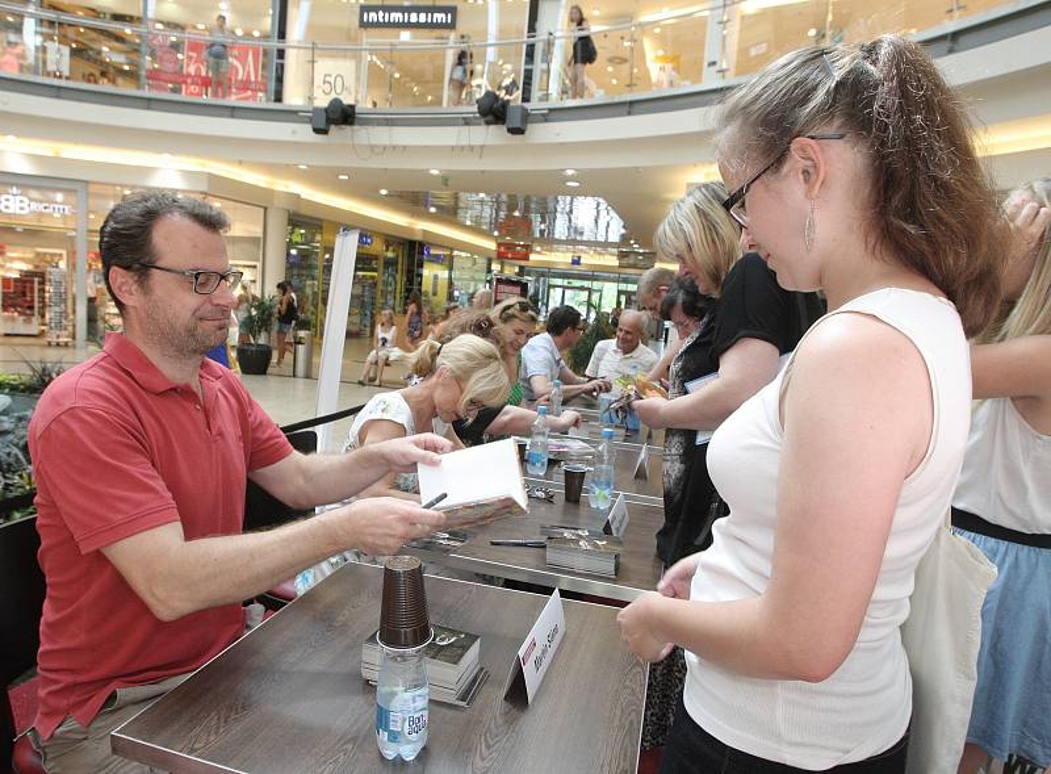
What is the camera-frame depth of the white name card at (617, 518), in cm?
214.8
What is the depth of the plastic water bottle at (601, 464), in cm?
248.6
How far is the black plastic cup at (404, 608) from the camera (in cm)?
101.1
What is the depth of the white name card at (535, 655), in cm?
121.5
